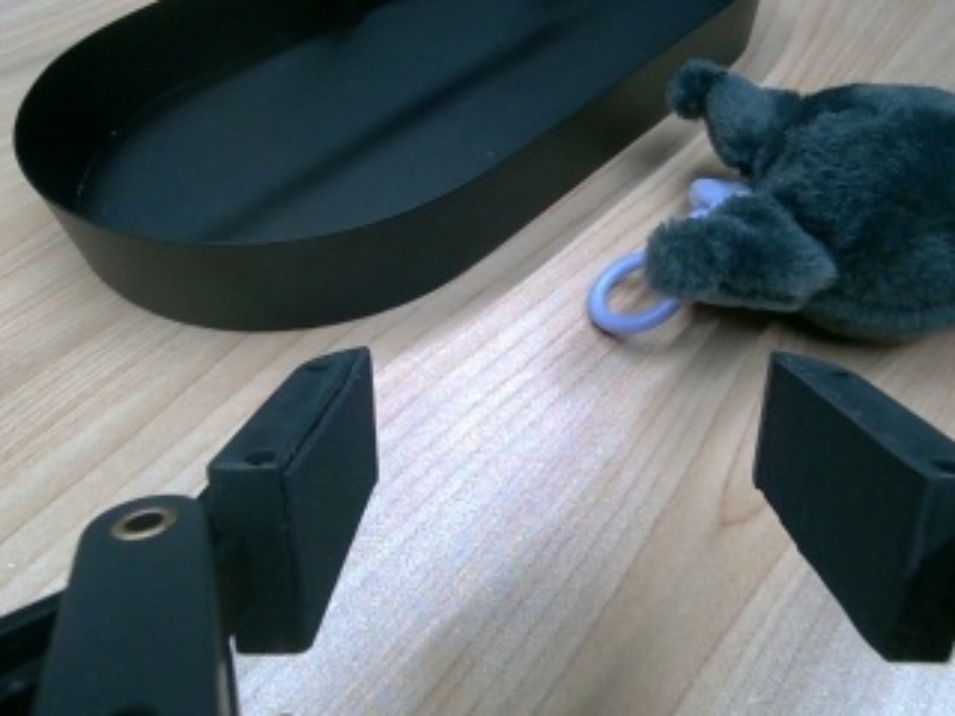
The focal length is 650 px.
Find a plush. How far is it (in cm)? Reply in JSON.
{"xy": [866, 237], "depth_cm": 13.9}
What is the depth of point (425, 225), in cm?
16.4
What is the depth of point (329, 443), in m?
0.079
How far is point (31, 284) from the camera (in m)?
0.184
